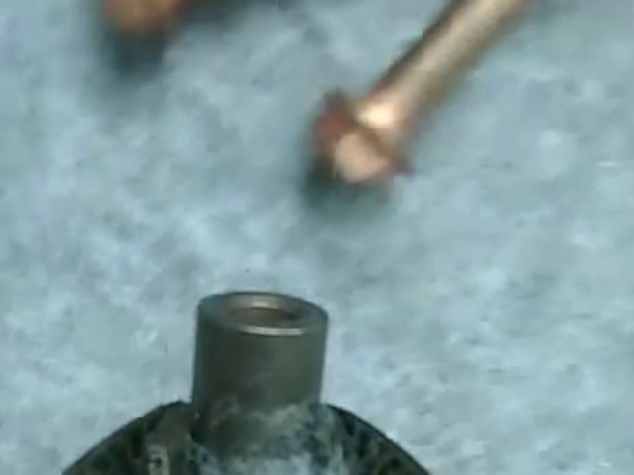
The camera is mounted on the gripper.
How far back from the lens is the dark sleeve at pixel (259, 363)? 10.0 centimetres
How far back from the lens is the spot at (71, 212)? 14.9 centimetres
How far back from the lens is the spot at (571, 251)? 15.0 centimetres
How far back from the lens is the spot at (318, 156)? 14.7 centimetres
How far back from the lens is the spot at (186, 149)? 14.6 centimetres
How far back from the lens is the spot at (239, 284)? 15.2 centimetres
